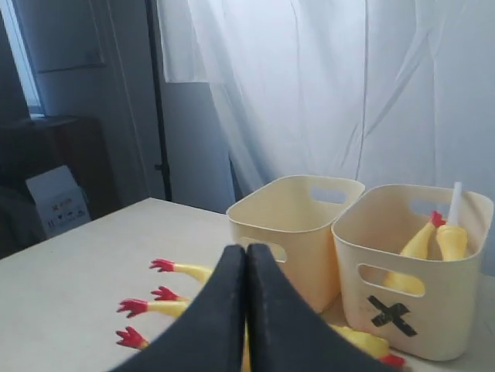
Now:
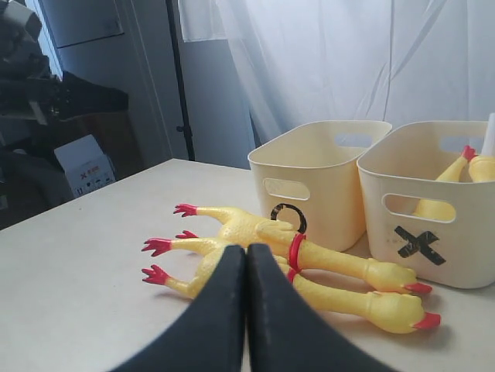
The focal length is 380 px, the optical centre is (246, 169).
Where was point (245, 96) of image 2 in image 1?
[225, 138]
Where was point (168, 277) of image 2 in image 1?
[143, 341]
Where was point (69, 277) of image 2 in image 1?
[36, 335]
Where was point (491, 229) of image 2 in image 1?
[458, 305]
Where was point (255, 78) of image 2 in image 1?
[235, 122]
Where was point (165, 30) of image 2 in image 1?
[148, 67]
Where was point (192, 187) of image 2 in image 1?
[168, 232]
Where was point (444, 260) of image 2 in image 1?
[415, 333]
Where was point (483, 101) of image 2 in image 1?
[449, 164]
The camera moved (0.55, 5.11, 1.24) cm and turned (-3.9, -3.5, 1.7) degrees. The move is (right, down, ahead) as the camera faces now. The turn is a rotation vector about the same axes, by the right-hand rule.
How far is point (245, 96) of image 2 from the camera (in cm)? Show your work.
Match in image 1: (225, 138)
Lens distortion: small
Corrected for the turn = (225, 138) rotated by (3.9, 3.5, -1.7) degrees = (247, 112)
Disparity in y = 112 − 96 = 16 px
Pixels from centre = 112 − 169 = -57 px
Depth = (focal length × move down − pixels from centre × move ahead) ÷ disparity = (380 × 5.11 − (-57) × 1.24) ÷ 16 = (1941.8 − (-70.68)) ÷ 16 = 2012.48 ÷ 16 = 125.8 cm
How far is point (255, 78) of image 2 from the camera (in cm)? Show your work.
Match in image 1: (235, 122)
Lens distortion: small
Corrected for the turn = (235, 122) rotated by (3.9, 3.5, -1.7) degrees = (256, 95)
Disparity in y = 95 − 78 = 17 px
Pixels from centre = 95 − 169 = -74 px
Depth = (focal length × move down − pixels from centre × move ahead) ÷ disparity = (380 × 5.11 − (-74) × 1.24) ÷ 17 = (1941.8 − (-91.76)) ÷ 17 = 2033.56 ÷ 17 = 119.6 cm
